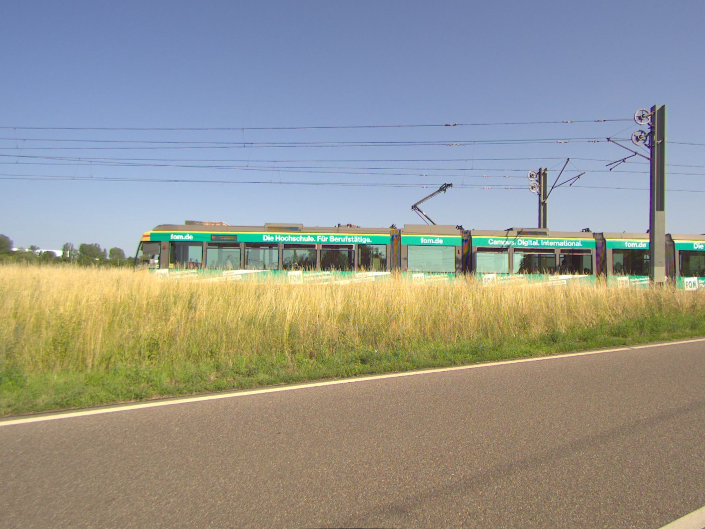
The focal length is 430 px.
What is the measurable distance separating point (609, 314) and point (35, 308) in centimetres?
1321

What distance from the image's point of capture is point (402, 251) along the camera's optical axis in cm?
2062

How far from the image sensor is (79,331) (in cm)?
651

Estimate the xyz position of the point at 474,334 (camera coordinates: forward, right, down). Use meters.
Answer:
(8.16, 2.31, 1.28)

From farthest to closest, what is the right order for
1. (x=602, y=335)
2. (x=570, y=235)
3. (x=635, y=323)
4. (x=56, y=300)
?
(x=570, y=235)
(x=635, y=323)
(x=602, y=335)
(x=56, y=300)

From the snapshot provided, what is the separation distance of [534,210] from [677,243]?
7026 millimetres

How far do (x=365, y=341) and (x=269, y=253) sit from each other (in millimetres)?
15338

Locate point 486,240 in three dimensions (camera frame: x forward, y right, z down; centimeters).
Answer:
(2086, 646, -113)

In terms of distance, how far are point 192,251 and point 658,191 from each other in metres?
21.0

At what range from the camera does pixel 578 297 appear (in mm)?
11792

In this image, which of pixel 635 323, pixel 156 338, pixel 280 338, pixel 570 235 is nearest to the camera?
pixel 156 338

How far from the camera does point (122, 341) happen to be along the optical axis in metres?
6.66

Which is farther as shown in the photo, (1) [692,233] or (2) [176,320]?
(1) [692,233]

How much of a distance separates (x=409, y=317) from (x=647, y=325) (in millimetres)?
5677

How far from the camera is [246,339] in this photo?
7666 millimetres

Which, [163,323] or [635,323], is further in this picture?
[635,323]

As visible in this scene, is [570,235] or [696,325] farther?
[570,235]

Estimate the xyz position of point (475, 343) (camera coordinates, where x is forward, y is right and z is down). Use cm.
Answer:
(755, 214, 133)

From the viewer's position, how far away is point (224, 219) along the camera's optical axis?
20.9 metres

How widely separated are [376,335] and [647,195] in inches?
534

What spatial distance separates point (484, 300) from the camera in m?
11.6

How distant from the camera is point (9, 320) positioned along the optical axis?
22.9ft

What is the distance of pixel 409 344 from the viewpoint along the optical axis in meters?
8.34
